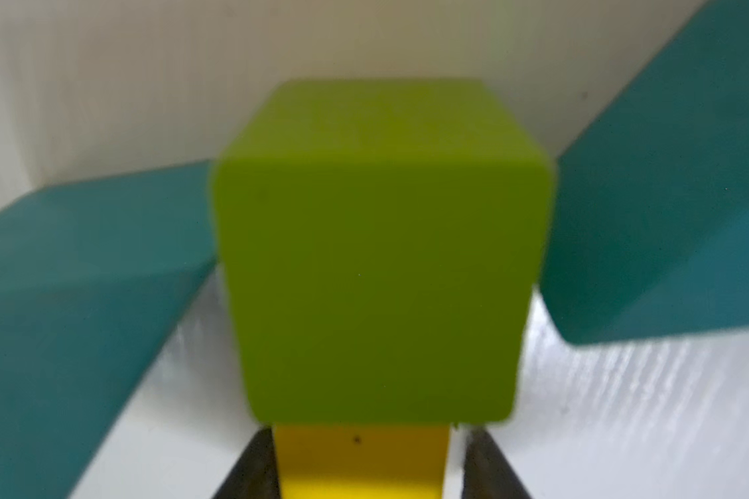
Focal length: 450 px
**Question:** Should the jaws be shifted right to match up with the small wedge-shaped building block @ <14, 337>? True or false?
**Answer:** False.

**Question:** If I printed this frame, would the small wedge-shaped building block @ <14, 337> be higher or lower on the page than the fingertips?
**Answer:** Higher.

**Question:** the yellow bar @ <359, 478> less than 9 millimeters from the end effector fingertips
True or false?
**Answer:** False.

